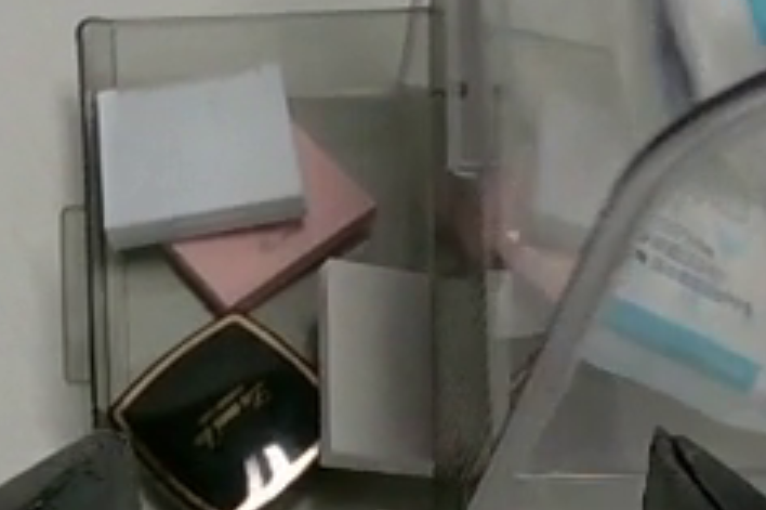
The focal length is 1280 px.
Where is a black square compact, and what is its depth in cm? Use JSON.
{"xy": [222, 427], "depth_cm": 44.0}
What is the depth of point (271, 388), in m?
0.450
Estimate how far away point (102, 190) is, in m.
0.478
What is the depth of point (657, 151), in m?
0.184
